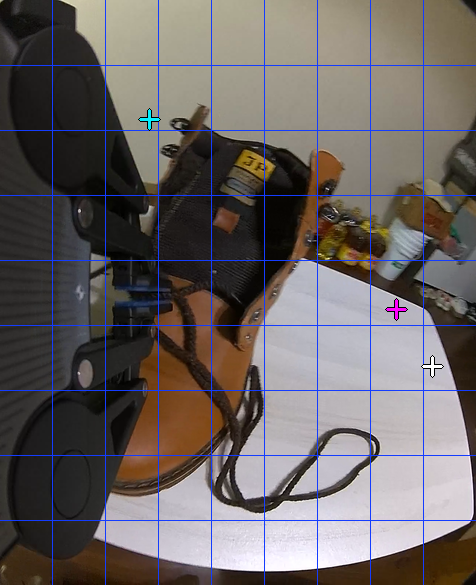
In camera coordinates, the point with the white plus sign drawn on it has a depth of 32.6 cm.
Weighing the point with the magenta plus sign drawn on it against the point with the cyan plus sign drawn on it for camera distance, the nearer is the point with the magenta plus sign drawn on it.
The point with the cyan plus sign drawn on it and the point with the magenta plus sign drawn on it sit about 166.4 cm from each other.
